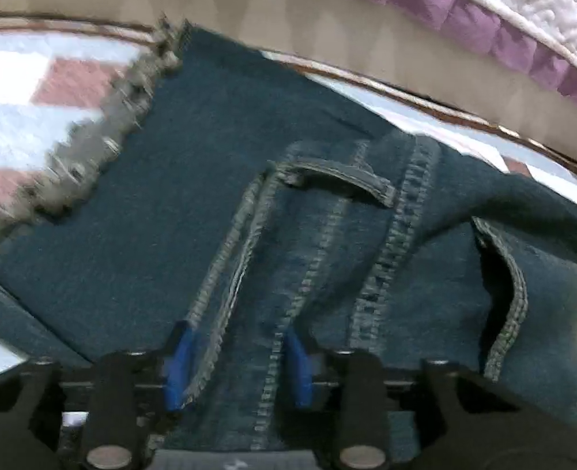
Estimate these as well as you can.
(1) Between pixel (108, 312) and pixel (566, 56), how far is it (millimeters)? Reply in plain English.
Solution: roughly 483 mm
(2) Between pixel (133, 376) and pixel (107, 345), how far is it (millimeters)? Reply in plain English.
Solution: roughly 77 mm
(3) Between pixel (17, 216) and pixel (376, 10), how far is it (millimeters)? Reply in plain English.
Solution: roughly 329 mm
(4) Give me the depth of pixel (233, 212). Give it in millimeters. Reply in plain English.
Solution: I'd say 217 mm.
